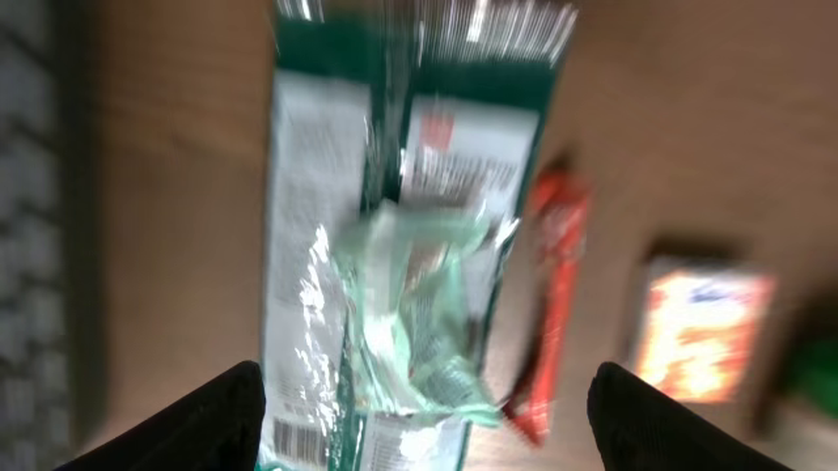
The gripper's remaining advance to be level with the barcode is 112mm.
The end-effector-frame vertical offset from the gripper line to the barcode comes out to 161mm down.
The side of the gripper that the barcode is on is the left.
